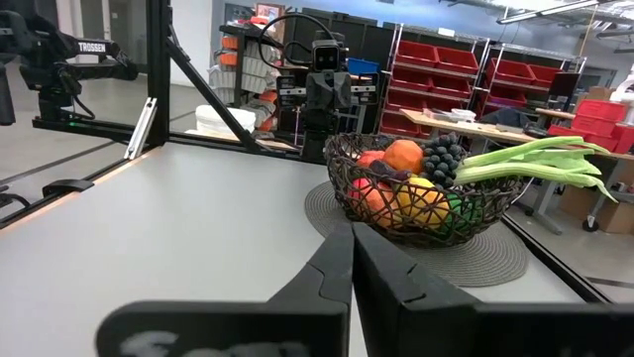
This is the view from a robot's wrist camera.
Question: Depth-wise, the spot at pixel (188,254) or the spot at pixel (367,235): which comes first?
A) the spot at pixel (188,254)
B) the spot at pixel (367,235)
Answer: B

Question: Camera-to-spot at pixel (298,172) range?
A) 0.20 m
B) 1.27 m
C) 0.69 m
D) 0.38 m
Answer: C

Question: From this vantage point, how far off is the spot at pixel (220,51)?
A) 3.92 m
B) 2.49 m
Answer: B

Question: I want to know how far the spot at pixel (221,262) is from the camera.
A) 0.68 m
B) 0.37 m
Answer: B

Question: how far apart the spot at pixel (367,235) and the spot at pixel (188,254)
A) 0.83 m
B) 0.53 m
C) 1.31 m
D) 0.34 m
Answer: D

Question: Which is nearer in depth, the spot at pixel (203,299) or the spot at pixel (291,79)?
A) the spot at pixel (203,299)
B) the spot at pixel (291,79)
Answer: A

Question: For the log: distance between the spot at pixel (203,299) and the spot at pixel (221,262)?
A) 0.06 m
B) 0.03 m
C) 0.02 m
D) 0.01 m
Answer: A

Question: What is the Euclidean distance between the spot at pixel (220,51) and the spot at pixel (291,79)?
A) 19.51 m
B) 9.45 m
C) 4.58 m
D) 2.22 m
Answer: D

